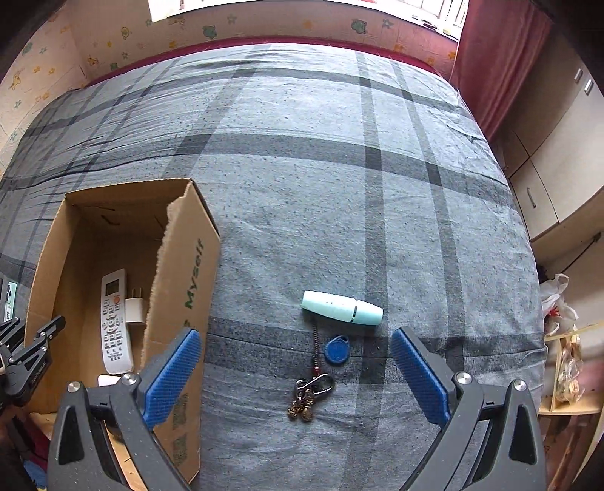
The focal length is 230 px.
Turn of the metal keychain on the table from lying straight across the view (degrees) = 75
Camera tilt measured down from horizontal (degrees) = 65
